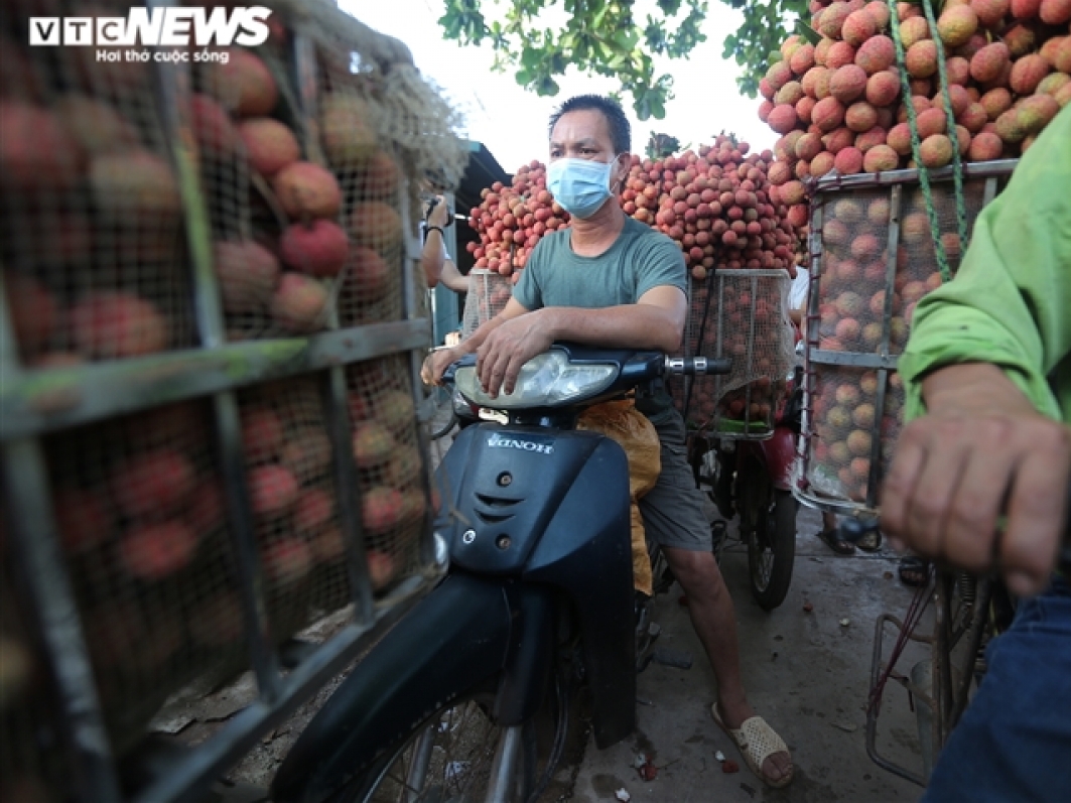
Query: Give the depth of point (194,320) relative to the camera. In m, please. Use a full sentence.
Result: Point (194,320) is at a depth of 0.554 m.
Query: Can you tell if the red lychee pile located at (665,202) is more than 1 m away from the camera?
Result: yep
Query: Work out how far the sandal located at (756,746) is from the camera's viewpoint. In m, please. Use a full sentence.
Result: Relative to the camera, the sandal located at (756,746) sits at a depth of 1.378 m.
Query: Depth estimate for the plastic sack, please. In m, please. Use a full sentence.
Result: Relative to the camera, the plastic sack sits at a depth of 1.302 m.
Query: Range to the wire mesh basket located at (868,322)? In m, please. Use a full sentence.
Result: From where the picture was taken, the wire mesh basket located at (868,322) is about 1.162 m away.
